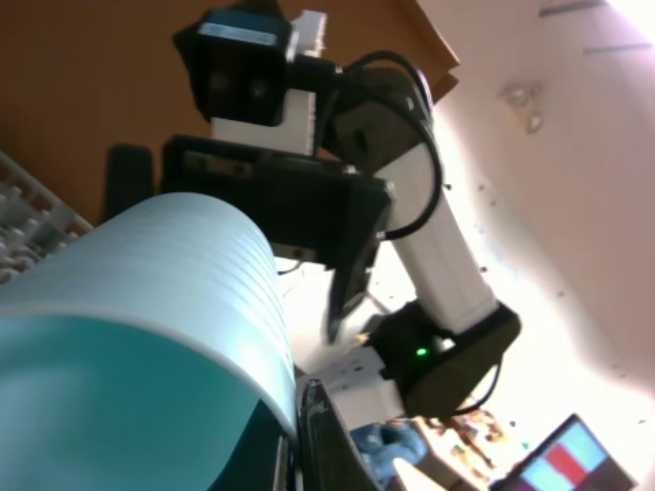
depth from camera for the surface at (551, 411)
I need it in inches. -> Around 133.1 in.
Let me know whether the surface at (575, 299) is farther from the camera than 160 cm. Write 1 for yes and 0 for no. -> 1
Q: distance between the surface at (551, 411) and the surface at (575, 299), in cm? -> roughly 91.3 cm
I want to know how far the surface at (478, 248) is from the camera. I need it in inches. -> Around 112.1 in.
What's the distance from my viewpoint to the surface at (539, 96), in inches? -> It's roughly 102.4 in from the lens.
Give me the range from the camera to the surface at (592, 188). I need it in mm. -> 2829 mm from the camera.
